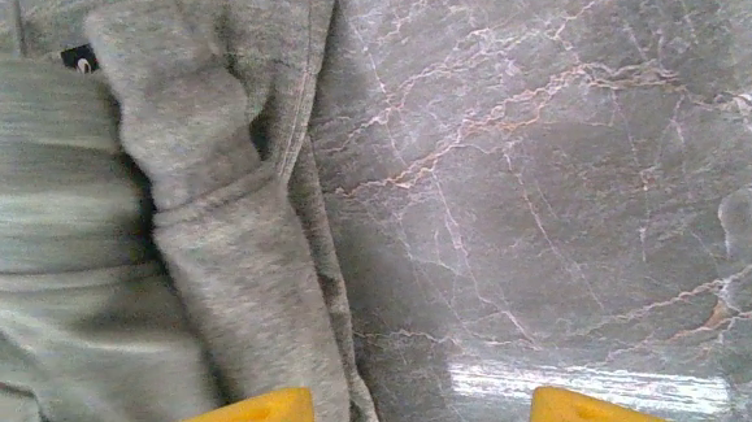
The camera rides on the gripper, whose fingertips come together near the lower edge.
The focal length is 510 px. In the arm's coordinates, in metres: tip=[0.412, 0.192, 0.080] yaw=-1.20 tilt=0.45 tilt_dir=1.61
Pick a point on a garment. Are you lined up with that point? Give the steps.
Garment: at (243, 238)
Spot straight below the gripper: (508, 286)
Offset right in the picture: about -0.066 m
Offset up in the picture: about 0.015 m
Picture right, in the arm's axes = (cos(yaw), sin(yaw)) = (cos(-1.20), sin(-1.20)) = (0.362, -0.932)
Picture up, in the arm's axes = (-sin(yaw), cos(yaw)) = (0.932, 0.362)
Move = offset right * picture right + offset up * picture up = -0.066 * (0.362, -0.932) + 0.015 * (0.932, 0.362) = (-0.010, 0.067) m
Goal = tip + move = (0.412, 0.192) + (-0.010, 0.067) = (0.402, 0.259) m
Distance to move = sqrt((-0.010)^2 + 0.067^2) = 0.068 m
Lined up (within 0.02 m)? 0.068 >= 0.02, so no
